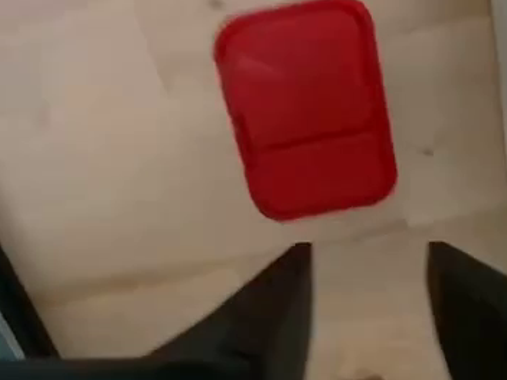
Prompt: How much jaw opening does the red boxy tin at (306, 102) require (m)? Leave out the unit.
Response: 0.048

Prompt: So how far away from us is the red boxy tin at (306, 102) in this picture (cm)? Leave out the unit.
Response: 14.2

